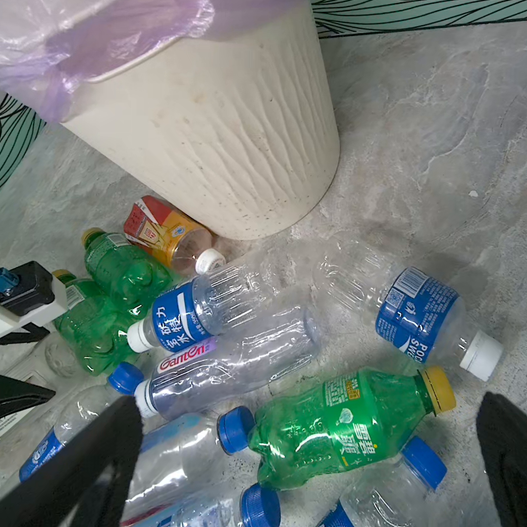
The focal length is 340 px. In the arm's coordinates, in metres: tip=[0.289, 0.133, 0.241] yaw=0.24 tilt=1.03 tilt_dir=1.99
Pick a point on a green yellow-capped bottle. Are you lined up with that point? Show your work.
Green yellow-capped bottle: at (338, 425)
Where the gripper would land, going straight down: (374, 427)
Error right in the picture ≈ -0.025 m
Error up in the picture ≈ 0.001 m
Picture right, in the arm's axes = (cos(yaw), sin(yaw)) = (cos(0.24), sin(0.24)) = (0.971, 0.238)
Picture up, in the arm's axes = (-sin(yaw), cos(yaw)) = (-0.238, 0.971)
Move = error right × picture right + error up × picture up = -0.025 × (0.971, 0.238) + 0.001 × (-0.238, 0.971) = (-0.025, -0.005) m
Goal = tip + move = (0.289, 0.133) + (-0.025, -0.005) = (0.264, 0.128) m
Distance to move = √((-0.025)² + (-0.005)²) = 0.025 m
Lined up (within 0.02 m)? 0.025 ≥ 0.02, so no
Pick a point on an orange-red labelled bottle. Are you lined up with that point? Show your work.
Orange-red labelled bottle: at (160, 231)
Where the gripper would land, going straight down: (374, 427)
Error right in the picture ≈ -0.221 m
Error up in the picture ≈ 0.184 m
Picture right, in the arm's axes = (cos(yaw), sin(yaw)) = (cos(0.24), sin(0.24)) = (0.971, 0.238)
Picture up, in the arm's axes = (-sin(yaw), cos(yaw)) = (-0.238, 0.971)
Move = error right × picture right + error up × picture up = -0.221 × (0.971, 0.238) + 0.184 × (-0.238, 0.971) = (-0.258, 0.126) m
Goal = tip + move = (0.289, 0.133) + (-0.258, 0.126) = (0.031, 0.259) m
Distance to move = √((-0.258)² + 0.126²) = 0.287 m
Lined up (within 0.02 m)? 0.287 ≥ 0.02, so no
